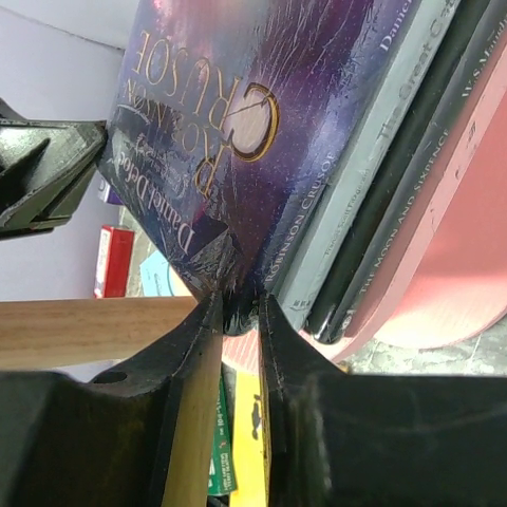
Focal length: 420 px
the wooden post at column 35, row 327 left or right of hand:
left
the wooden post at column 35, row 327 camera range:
7 in
